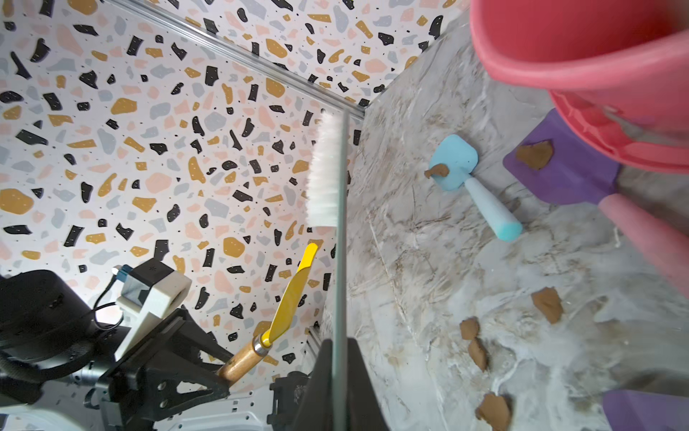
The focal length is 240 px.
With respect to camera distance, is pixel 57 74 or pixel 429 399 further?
pixel 57 74

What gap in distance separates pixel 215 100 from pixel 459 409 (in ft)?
2.862

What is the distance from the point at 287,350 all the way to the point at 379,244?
1.637ft

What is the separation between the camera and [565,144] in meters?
0.241

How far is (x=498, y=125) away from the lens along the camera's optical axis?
0.331 metres

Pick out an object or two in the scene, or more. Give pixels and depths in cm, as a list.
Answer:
- white-bristled brush (326, 171): 11.9 cm

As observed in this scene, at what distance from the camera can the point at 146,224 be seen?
670mm

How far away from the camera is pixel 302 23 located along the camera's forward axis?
60.8cm

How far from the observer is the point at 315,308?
817 mm

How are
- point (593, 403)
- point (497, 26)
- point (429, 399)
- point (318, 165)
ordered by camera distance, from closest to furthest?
1. point (318, 165)
2. point (497, 26)
3. point (593, 403)
4. point (429, 399)

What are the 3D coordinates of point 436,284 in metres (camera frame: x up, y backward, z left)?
(-0.099, -0.360, -0.144)

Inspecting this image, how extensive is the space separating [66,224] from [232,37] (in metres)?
0.639

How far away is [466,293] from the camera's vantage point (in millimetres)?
312

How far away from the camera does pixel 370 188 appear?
2.106 ft

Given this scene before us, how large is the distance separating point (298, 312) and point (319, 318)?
0.248ft

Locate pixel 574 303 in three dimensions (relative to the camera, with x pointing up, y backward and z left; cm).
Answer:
(-7.4, -21.5, -20.9)

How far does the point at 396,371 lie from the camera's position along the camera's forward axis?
1.286 feet

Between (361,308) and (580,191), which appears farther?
(361,308)
